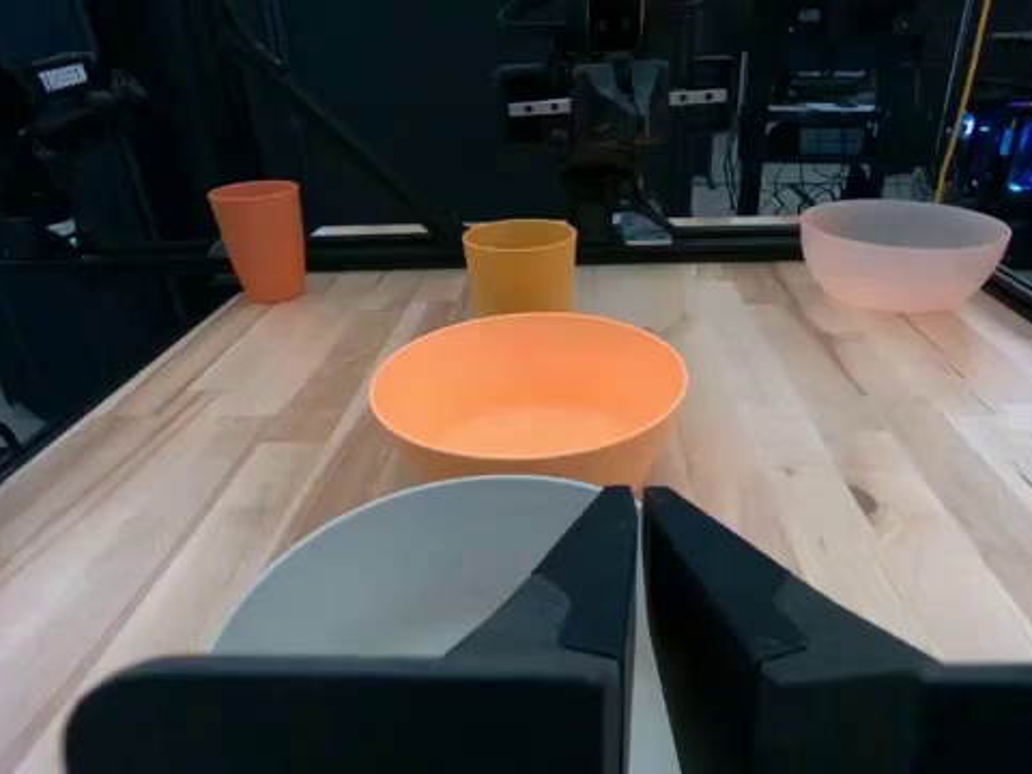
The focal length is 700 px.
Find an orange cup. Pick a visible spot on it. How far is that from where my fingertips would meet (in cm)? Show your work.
Where the fingertips would meet: pixel (638, 512), depth: about 10.9 cm
Orange cup: pixel (256, 207), depth: about 62.6 cm
Ahead = object depth - fingertip depth = 62.6 - 10.9 = 51.7 cm
Right of the fingertips: about -29.4 cm
Down from the fingertips: about -18.7 cm
Distance = sqrt(ahead^2 + right^2 + down^2) = sqrt(51.7^2 + (-29.4)^2 + (-18.7)^2) = 62.3 cm
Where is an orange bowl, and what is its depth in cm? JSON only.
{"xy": [538, 394], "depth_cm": 45.3}
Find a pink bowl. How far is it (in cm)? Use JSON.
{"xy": [901, 256], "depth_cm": 56.7}
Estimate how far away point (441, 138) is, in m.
1.087
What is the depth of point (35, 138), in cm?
67.3
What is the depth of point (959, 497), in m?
0.374
